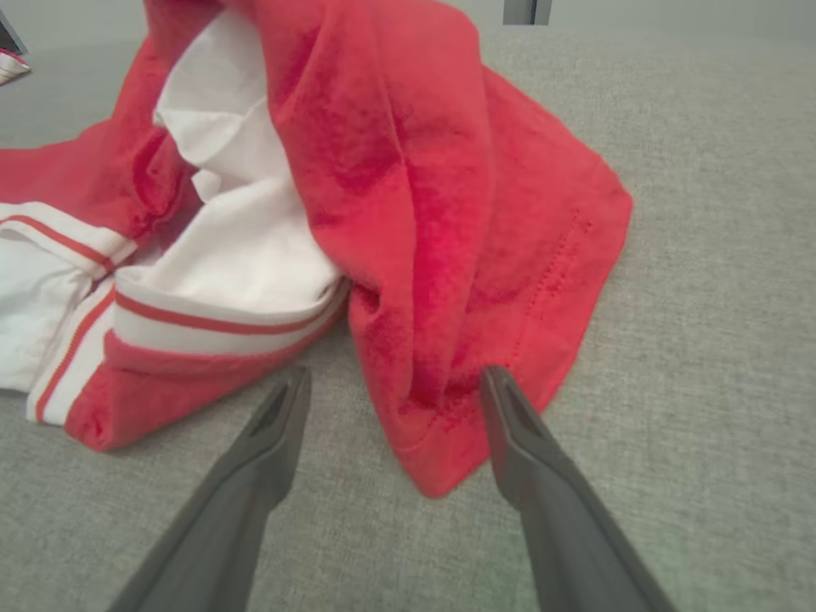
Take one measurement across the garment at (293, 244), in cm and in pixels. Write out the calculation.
Physical size ≈ 18.6 cm
Opposite edges: (39, 420), (517, 90)
Apparent size = √((517 - 39)² + (420 - 90)²) = 581 px
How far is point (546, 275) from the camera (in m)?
0.125
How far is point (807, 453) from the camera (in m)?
0.099
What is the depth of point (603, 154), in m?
0.170
